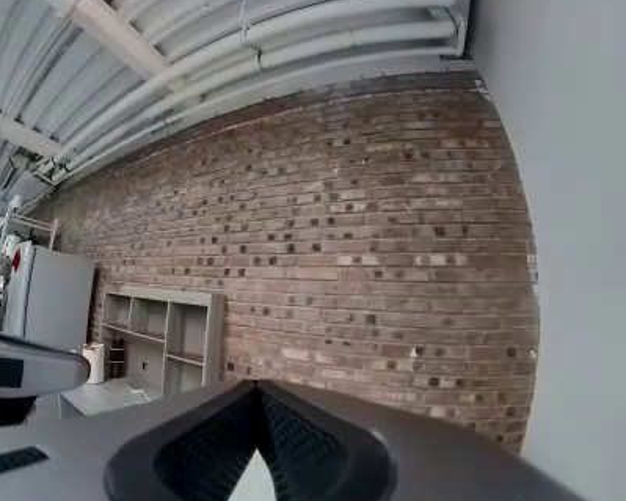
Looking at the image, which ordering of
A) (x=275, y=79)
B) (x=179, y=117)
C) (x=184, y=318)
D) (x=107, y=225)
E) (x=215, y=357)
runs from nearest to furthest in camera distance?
(x=215, y=357) → (x=184, y=318) → (x=275, y=79) → (x=179, y=117) → (x=107, y=225)

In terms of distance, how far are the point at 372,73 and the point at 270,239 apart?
3.604ft

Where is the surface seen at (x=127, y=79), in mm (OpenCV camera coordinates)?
(-1280, -1326, 1221)

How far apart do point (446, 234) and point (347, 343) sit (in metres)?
0.580

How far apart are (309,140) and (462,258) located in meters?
0.873

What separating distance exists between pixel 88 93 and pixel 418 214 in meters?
2.472

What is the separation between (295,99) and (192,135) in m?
0.742

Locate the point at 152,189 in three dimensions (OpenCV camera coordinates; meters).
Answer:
(-1.087, -0.450, 1.392)

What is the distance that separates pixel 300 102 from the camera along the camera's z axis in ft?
4.130

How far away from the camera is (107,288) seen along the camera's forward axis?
3.631 feet

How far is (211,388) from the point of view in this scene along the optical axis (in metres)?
0.085

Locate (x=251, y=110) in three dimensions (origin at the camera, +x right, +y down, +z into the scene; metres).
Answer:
(-0.342, -0.870, 1.333)

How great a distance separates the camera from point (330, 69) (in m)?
1.130

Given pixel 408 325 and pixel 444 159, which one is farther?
pixel 444 159

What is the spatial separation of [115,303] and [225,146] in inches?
47.29

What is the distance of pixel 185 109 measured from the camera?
130.5 cm

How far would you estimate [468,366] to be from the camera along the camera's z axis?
802 millimetres

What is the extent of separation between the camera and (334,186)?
1.088m

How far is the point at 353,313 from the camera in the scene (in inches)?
37.11

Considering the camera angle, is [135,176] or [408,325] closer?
[408,325]

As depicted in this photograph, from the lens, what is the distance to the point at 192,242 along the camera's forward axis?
119.9 cm

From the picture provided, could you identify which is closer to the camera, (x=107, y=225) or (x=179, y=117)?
(x=179, y=117)

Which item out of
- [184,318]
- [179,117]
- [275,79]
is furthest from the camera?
[179,117]
